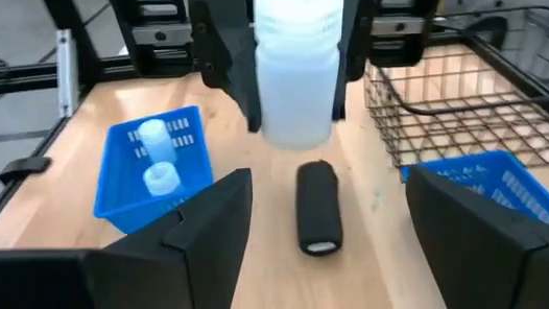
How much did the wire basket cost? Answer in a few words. Can't tell from the photo
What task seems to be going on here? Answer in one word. Sorting
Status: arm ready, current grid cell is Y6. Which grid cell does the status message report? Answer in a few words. Y6
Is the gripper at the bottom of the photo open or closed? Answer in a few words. It is open
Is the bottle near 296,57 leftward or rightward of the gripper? Left.
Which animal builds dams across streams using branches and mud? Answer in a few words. The beaver
